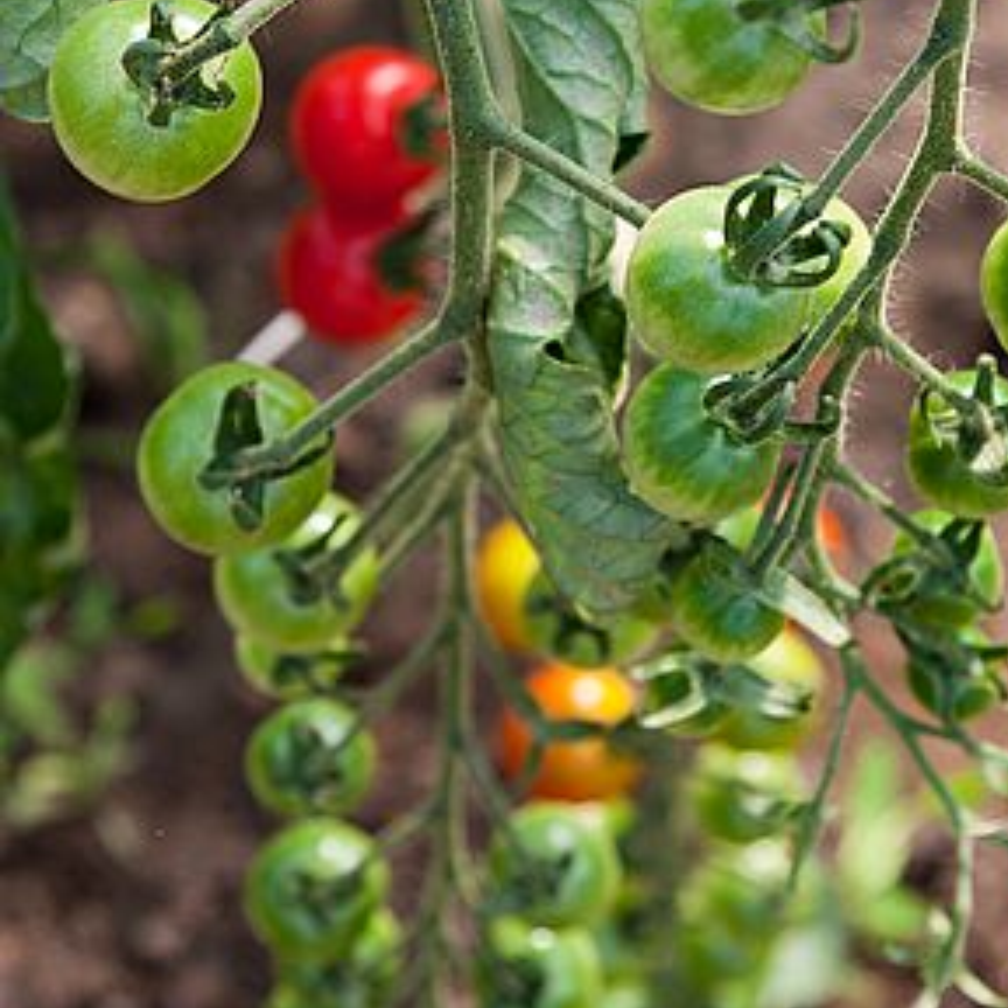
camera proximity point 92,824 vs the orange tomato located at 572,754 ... The orange tomato located at 572,754.
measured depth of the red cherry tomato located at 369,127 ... 70.7 centimetres.
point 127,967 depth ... 83.8 centimetres.
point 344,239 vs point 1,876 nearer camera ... Point 344,239.
